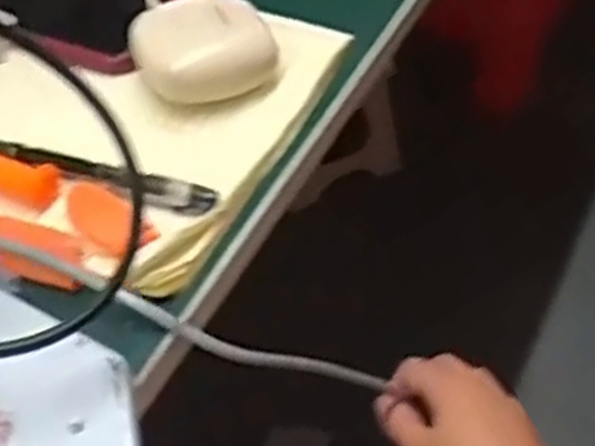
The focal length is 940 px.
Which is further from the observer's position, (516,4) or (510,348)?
(516,4)

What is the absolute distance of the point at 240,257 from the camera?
40.6 centimetres

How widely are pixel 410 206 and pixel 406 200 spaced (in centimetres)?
1.2

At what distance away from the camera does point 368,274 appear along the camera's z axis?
4.192 feet

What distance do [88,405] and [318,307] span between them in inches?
38.34

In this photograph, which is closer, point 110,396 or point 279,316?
point 110,396

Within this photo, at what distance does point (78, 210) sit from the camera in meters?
0.410

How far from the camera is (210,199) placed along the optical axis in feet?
1.337

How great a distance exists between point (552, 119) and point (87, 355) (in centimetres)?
88.7

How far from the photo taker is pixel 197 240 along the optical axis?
1.303 feet

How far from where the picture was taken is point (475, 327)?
1.180m

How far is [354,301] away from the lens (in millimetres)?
1281

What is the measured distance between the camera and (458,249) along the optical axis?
1.186m

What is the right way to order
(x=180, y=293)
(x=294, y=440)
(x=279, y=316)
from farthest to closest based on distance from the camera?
(x=279, y=316) > (x=294, y=440) > (x=180, y=293)

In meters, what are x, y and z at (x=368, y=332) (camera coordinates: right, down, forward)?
(0.097, 0.148, 1.268)

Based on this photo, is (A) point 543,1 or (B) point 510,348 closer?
(B) point 510,348

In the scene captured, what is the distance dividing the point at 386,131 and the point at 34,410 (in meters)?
0.976

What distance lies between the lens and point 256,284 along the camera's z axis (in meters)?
1.355

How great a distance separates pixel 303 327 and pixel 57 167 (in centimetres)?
91.7

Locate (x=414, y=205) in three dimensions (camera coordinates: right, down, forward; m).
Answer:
(0.153, -0.023, 1.228)

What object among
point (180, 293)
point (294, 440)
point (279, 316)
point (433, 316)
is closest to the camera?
point (180, 293)

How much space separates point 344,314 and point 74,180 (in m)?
0.897

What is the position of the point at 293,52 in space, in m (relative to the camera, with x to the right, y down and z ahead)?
(-0.002, -0.085, 0.468)
